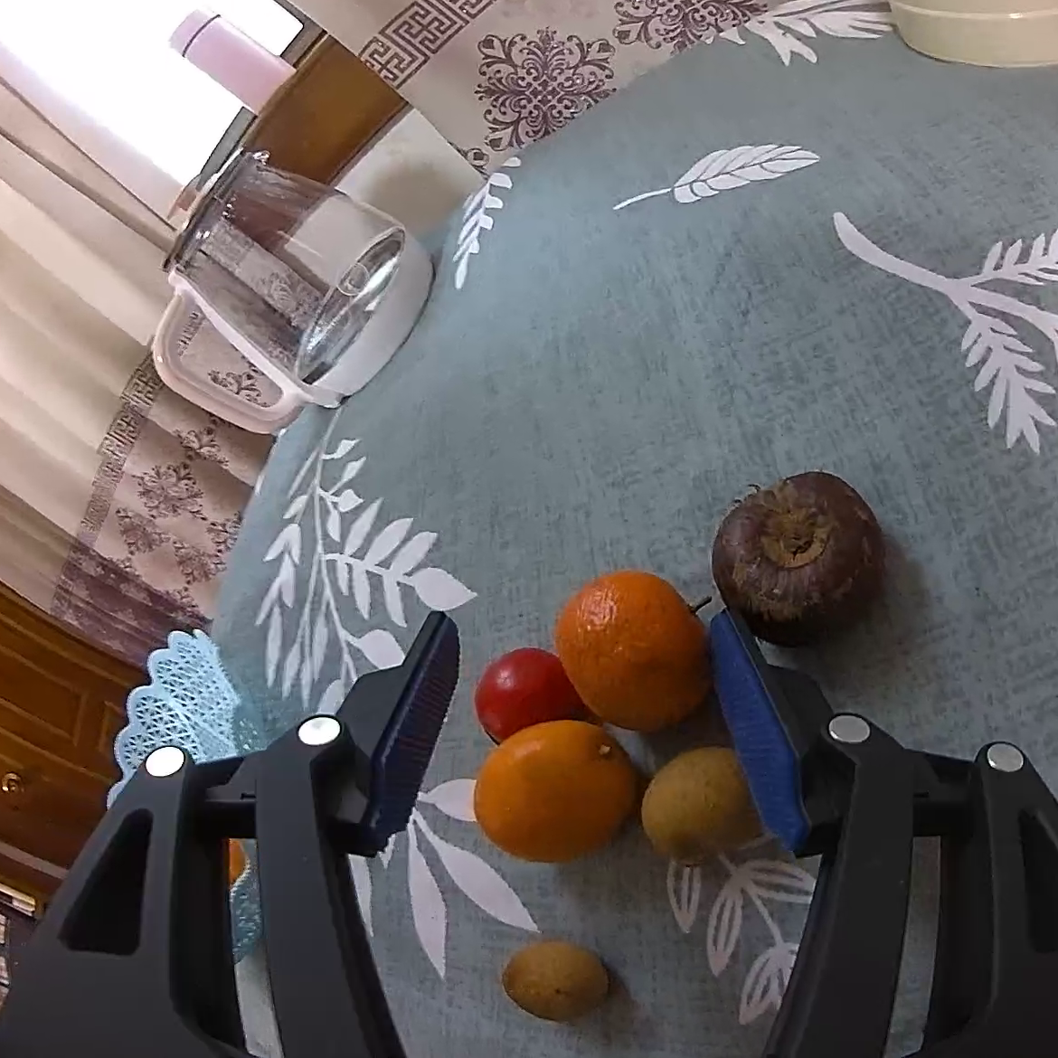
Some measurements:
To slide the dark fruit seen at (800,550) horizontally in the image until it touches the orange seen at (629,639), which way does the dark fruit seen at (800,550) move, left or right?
left
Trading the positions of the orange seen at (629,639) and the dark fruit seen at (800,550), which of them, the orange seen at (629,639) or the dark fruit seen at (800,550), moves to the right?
the orange
